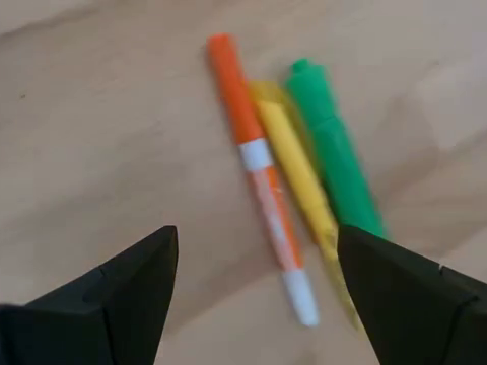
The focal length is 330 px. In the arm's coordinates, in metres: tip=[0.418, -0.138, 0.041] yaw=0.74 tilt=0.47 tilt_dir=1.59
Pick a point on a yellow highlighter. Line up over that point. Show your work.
Yellow highlighter: at (265, 90)
Going straight down, the gripper lands at: (221, 226)
Gap right in the image: about 0.017 m
Gap up in the image: about 0.062 m
Image right, in the arm's axes = (cos(yaw), sin(yaw)) = (cos(0.74), sin(0.74)) = (0.738, 0.674)
Image up, in the arm's axes = (-sin(yaw), cos(yaw)) = (-0.674, 0.738)
Move = gap right * image right + gap up * image up = 0.017 * (0.738, 0.674) + 0.062 * (-0.674, 0.738) = (-0.029, 0.057) m
Target = tip + move = (0.418, -0.138) + (-0.029, 0.057) = (0.389, -0.081) m
Distance to move = sqrt((-0.029)^2 + 0.057^2) = 0.064 m
Lined up already (within 0.02 m)? 0.064 >= 0.02, so no
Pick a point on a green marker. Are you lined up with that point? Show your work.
Green marker: at (307, 86)
Going straight down, the gripper lands at: (221, 226)
Gap right in the image: about 0.034 m
Gap up in the image: about 0.062 m
Image right, in the arm's axes = (cos(yaw), sin(yaw)) = (cos(0.74), sin(0.74)) = (0.738, 0.674)
Image up, in the arm's axes = (-sin(yaw), cos(yaw)) = (-0.674, 0.738)
Move = gap right * image right + gap up * image up = 0.034 * (0.738, 0.674) + 0.062 * (-0.674, 0.738) = (-0.017, 0.069) m
Target = tip + move = (0.418, -0.138) + (-0.017, 0.069) = (0.401, -0.069) m
Distance to move = sqrt((-0.017)^2 + 0.069^2) = 0.071 m
Lined up (within 0.02 m)? 0.071 >= 0.02, so no
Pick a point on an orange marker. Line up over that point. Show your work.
Orange marker: at (250, 135)
Going straight down, the gripper lands at: (221, 226)
Gap right in the image: about 0.009 m
Gap up in the image: about 0.041 m
Image right, in the arm's axes = (cos(yaw), sin(yaw)) = (cos(0.74), sin(0.74)) = (0.738, 0.674)
Image up, in the arm's axes = (-sin(yaw), cos(yaw)) = (-0.674, 0.738)
Move = gap right * image right + gap up * image up = 0.009 * (0.738, 0.674) + 0.041 * (-0.674, 0.738) = (-0.021, 0.036) m
Target = tip + move = (0.418, -0.138) + (-0.021, 0.036) = (0.397, -0.102) m
Distance to move = sqrt((-0.021)^2 + 0.036^2) = 0.042 m
Lined up already (within 0.02 m)? 0.042 >= 0.02, so no
